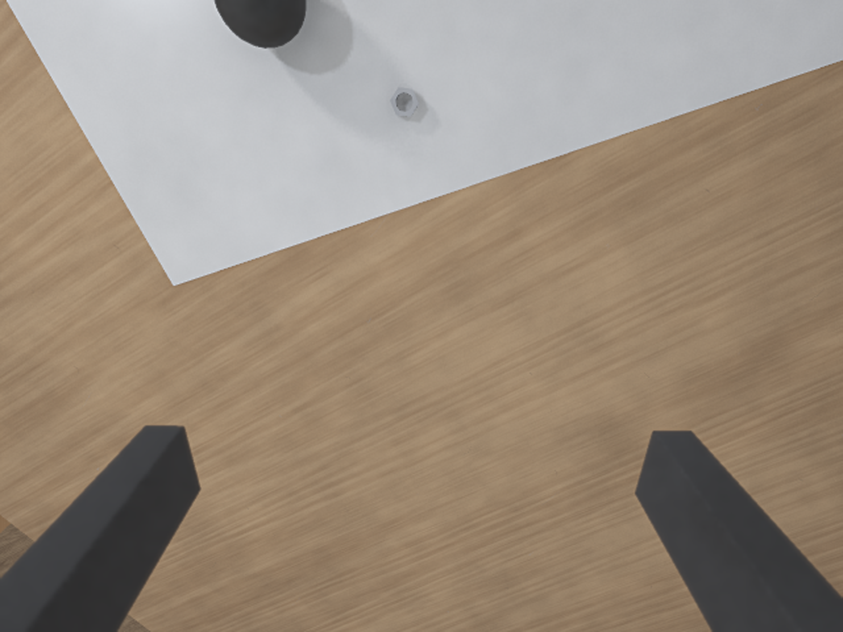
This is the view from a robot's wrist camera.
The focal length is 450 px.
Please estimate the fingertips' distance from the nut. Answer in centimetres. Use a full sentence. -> The distance from the fingertips to the nut is 19.5 cm.
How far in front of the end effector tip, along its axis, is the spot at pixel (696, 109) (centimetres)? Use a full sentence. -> Projected onto the approach axis, the distance from the fingertips to the spot at pixel (696, 109) comes to 18.7 cm.
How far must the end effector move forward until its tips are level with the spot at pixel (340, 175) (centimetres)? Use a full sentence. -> Looking down the gripper's axis, the fingertips are behind the spot at pixel (340, 175) by 18.8 cm.
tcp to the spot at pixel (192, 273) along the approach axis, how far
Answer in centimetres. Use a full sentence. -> The approach depth from the fingertips to the spot at pixel (192, 273) is about 18.7 cm.
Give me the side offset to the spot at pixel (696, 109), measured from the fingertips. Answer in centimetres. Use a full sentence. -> With respect to the gripper tips, the lateral displacement of the spot at pixel (696, 109) is 14.5 cm right.
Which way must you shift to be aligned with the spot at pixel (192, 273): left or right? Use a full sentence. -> Aligning the TCP with the spot at pixel (192, 273) requires a shift to the left.
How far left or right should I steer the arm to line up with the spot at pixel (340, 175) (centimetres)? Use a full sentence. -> Seen from the wrist camera, the spot at pixel (340, 175) is offset from the fingertips by 4.5 cm left.
